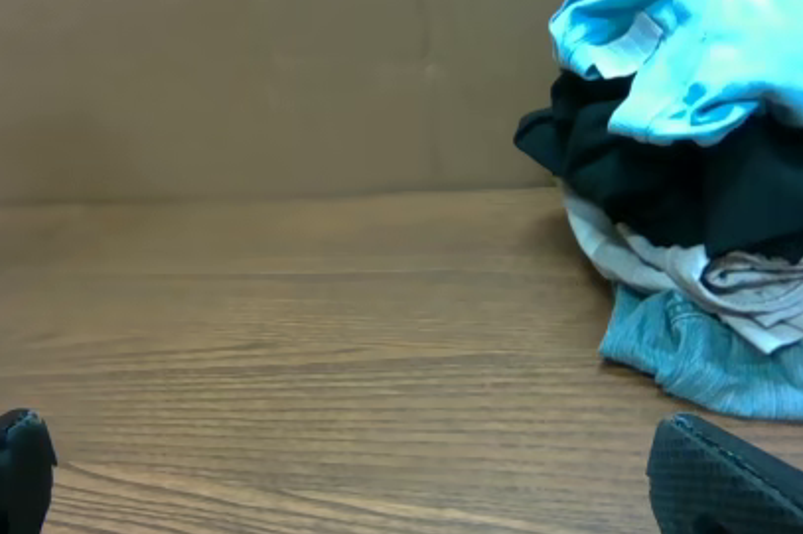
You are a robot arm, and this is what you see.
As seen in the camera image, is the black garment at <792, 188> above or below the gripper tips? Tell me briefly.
The black garment at <792, 188> appears above the gripper tips in the camera image.
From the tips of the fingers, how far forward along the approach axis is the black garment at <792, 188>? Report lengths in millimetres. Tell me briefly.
197 mm in the pointing direction.
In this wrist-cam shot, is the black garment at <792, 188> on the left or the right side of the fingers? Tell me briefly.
right
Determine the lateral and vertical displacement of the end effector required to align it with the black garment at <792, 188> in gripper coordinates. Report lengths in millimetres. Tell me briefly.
It's 200 mm right and 39 mm down.
